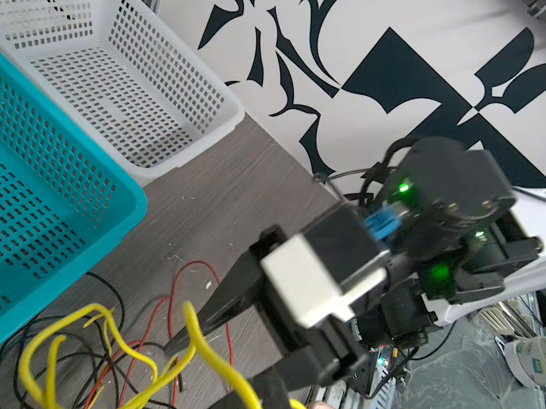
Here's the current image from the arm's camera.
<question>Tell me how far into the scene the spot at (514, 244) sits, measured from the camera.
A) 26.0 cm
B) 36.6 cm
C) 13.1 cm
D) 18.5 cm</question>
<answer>A</answer>
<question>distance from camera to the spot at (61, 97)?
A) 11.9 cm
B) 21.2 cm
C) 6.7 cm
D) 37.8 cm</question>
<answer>D</answer>
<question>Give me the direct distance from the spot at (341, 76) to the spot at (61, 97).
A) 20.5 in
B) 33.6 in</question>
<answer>A</answer>
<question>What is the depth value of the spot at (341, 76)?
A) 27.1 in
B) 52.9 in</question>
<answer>A</answer>
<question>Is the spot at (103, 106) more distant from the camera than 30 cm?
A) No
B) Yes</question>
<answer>B</answer>
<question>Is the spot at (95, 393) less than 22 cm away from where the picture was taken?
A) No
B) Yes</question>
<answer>A</answer>
